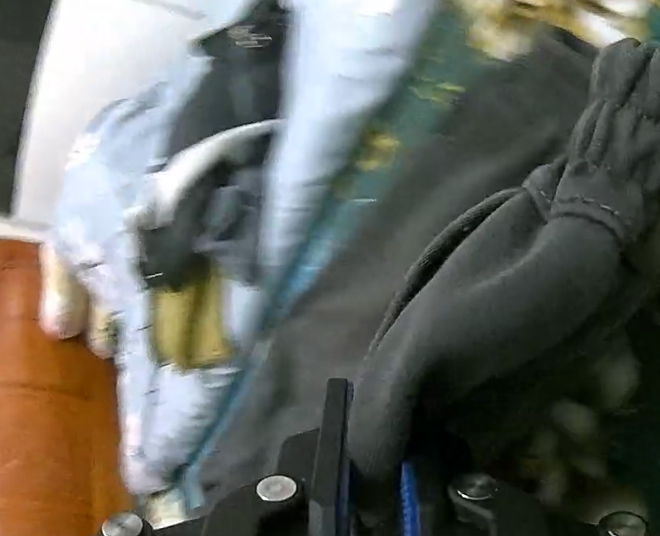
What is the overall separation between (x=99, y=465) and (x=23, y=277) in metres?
0.771

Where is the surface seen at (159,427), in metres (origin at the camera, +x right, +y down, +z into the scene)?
(-0.288, 0.266, 0.761)

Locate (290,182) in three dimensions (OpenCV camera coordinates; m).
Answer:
(-0.039, -0.083, 0.477)

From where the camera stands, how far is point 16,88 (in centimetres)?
149.8

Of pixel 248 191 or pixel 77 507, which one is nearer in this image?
pixel 248 191

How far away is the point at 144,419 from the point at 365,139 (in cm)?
65.2

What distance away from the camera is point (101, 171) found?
1126mm

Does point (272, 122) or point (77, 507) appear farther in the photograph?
point (77, 507)

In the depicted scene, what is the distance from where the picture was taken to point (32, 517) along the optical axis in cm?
97.3

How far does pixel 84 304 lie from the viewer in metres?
1.367

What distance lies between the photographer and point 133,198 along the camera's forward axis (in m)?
1.080

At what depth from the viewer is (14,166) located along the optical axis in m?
1.701

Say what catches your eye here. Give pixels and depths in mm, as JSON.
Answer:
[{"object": "wooden headboard", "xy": [6, 437], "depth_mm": 1098}]

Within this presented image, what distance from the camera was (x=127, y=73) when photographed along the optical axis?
1627 mm

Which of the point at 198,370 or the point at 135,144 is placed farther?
the point at 135,144

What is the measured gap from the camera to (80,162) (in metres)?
1.181

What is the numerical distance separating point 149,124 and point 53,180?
2.859 feet

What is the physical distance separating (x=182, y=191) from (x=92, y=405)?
1.048m
